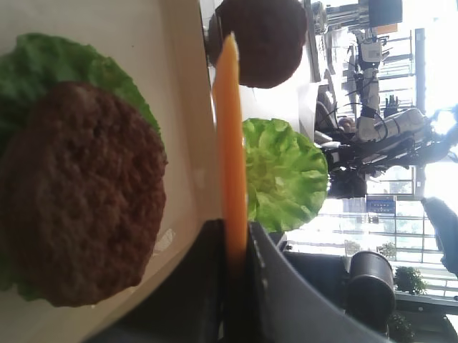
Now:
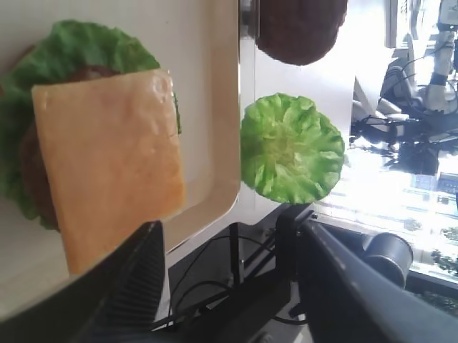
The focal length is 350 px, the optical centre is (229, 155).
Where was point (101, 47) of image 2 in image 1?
[75, 66]
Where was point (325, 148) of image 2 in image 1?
[306, 168]
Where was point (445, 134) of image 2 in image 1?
[376, 155]
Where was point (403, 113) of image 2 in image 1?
[334, 140]
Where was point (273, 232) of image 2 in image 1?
hidden
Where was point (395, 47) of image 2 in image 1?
[319, 82]
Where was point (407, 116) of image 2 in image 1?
[339, 143]
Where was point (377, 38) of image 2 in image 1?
[304, 73]
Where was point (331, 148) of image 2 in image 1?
[313, 167]
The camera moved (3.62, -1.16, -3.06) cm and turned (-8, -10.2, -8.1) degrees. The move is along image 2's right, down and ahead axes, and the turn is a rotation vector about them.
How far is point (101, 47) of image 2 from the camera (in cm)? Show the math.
In image 1: (75, 66)
Lens distortion: small
Corrected for the turn = (75, 66) rotated by (8, 10.2, 8.1) degrees = (156, 2)
Parallax in x = 156 - 101 = 55 px
Pixels from centre = 156 - 229 = -73 px
Depth = (focal length · move right - pixels from centre · move ahead) / parallax = (350 · 3.62 - (-73) · (-3.06)) / 55 = (1267 - 223.38) / 55 = 1043.62 / 55 = 19.0 cm
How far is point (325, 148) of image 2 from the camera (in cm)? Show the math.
In image 1: (306, 168)
Lens distortion: small
Corrected for the turn = (306, 168) rotated by (8, 10.2, 8.1) degrees = (376, 134)
Parallax in x = 376 - 325 = 51 px
Pixels from centre = 376 - 229 = 147 px
Depth = (focal length · move right - pixels from centre · move ahead) / parallax = (350 · 3.62 - 147 · (-3.06)) / 51 = (1267 - (-449.82)) / 51 = 1716.82 / 51 = 33.7 cm
